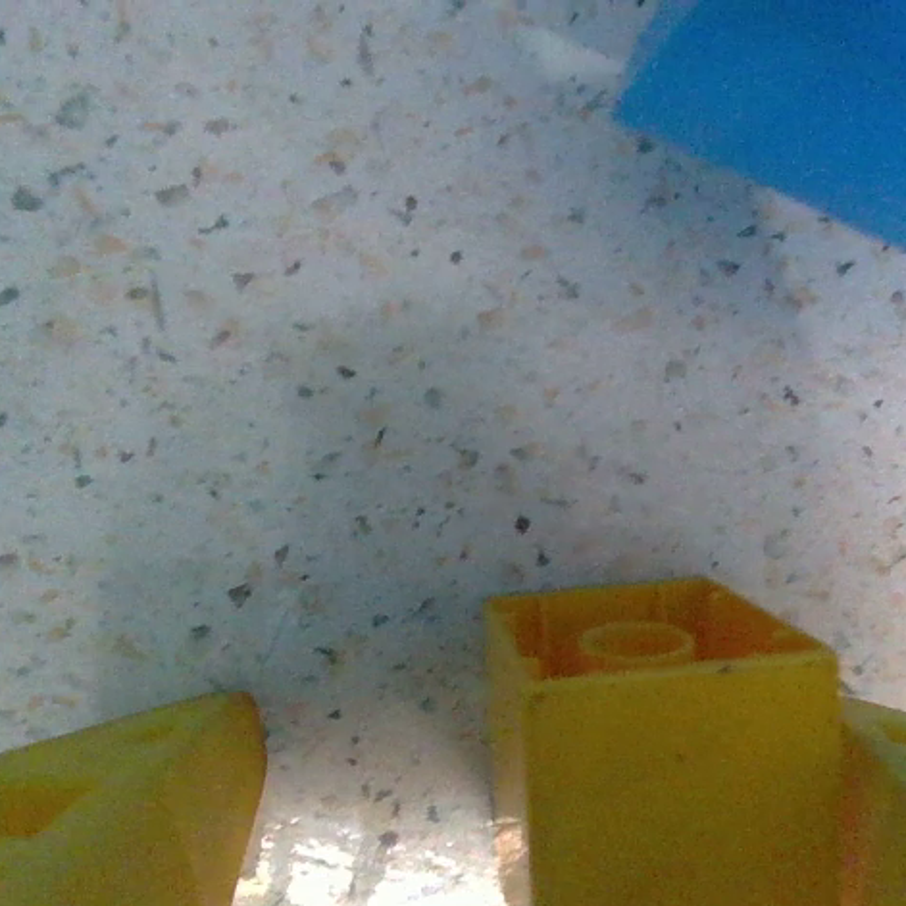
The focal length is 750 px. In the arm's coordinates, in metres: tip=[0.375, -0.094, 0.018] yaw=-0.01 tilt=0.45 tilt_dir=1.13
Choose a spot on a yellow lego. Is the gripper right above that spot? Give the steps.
Yellow lego: pixel (668, 770)
Going straight down, the gripper lands at: (523, 735)
Gap right in the image ~ 0.008 m
Gap up in the image ~ 0.007 m (as if seen from straight overhead; perspective puts the point's pixel below the landing spot)
Image right, in the arm's axes = (cos(yaw), sin(yaw)) = (cos(-0.01), sin(-0.01)) = (1.000, -0.010)
Image up, in the arm's axes = (-sin(yaw), cos(yaw)) = (0.010, 1.000)
Move = gap right * image right + gap up * image up = 0.008 * (1.000, -0.010) + 0.007 * (0.010, 1.000) = (0.008, 0.007) m
Target = tip + move = (0.375, -0.094) + (0.008, 0.007) = (0.383, -0.087) m
Length of the move = sqrt(0.008**2 + 0.007**2) = 0.011 m
Lined up (within 0.02 m)? 0.011 < 0.02, so yes
